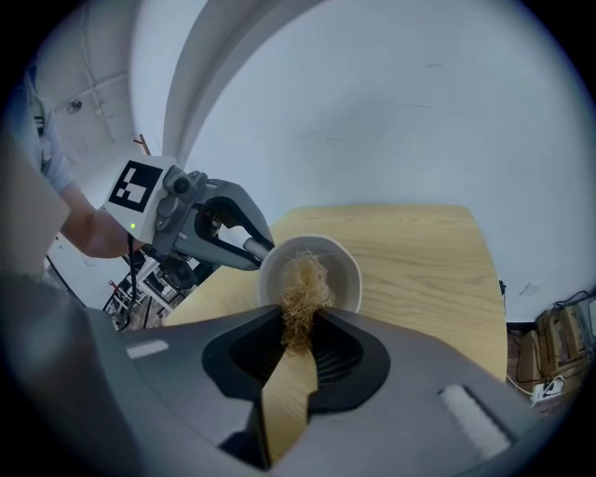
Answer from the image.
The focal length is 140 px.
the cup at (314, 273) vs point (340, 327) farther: the cup at (314, 273)
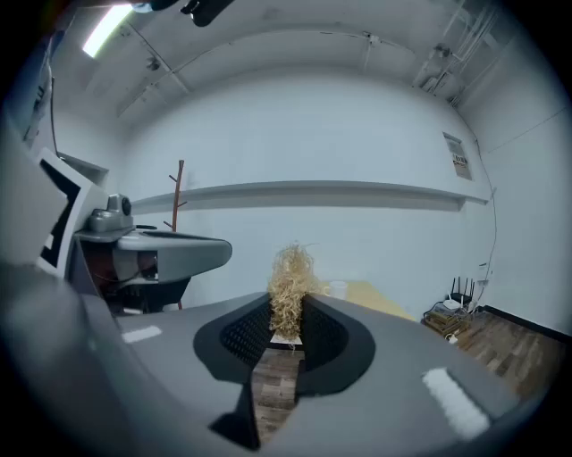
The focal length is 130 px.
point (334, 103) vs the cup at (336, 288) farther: point (334, 103)
